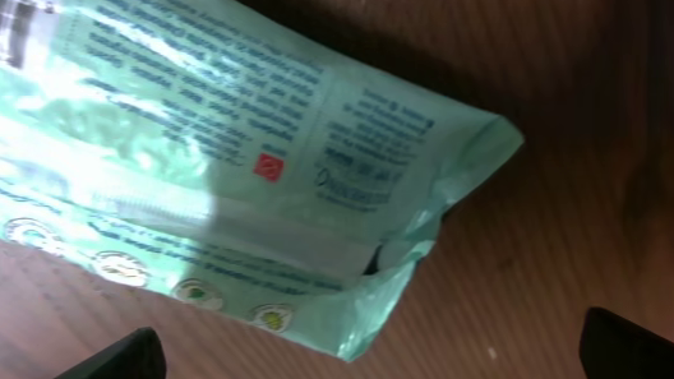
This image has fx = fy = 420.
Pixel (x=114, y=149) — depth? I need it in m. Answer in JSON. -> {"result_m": 0.092}
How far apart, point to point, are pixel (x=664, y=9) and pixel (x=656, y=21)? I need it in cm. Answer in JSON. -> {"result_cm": 0.3}
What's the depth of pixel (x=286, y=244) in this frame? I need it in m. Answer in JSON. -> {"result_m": 0.102}
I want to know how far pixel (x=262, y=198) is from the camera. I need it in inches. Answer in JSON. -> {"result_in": 3.7}
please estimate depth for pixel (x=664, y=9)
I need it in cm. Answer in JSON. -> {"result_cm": 9.4}
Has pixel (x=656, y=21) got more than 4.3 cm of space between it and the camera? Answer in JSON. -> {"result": true}
